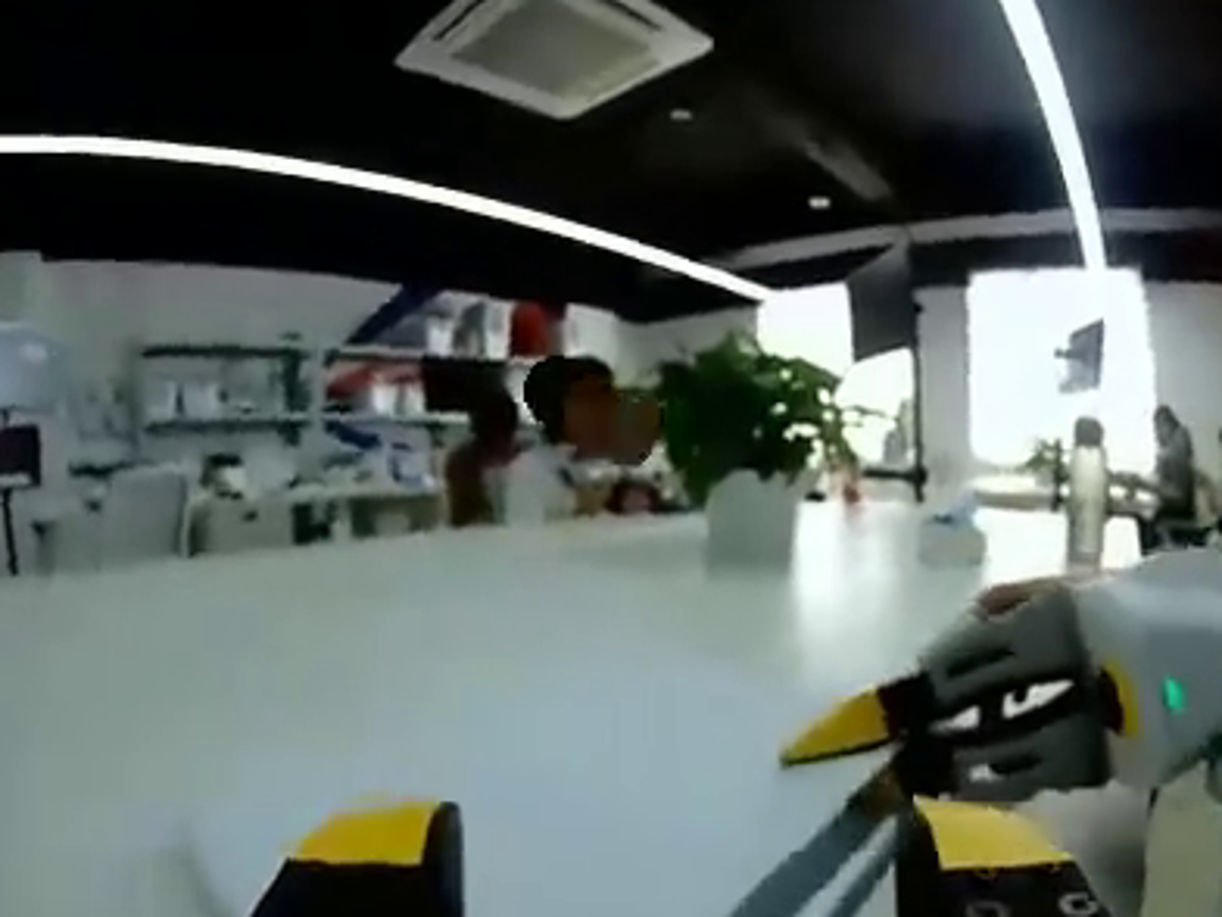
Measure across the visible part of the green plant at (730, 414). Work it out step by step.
Real size ≈ 25.4 cm
Edges: (661, 433), (833, 387)
Size in pixels = sqrt((833 - 661)^2 + (433 - 387)^2) = 178 px
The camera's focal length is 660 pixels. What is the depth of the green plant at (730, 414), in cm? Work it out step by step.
Depth = focal length * real size / size in pixels = 660 * 25.4 / 178 = 94.2 cm
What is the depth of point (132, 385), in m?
3.582
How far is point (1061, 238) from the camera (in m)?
4.534
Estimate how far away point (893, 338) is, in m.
2.148
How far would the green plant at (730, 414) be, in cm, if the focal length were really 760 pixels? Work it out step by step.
Depth = focal length * real size / size in pixels = 760 * 25.4 / 178 = 108.4 cm
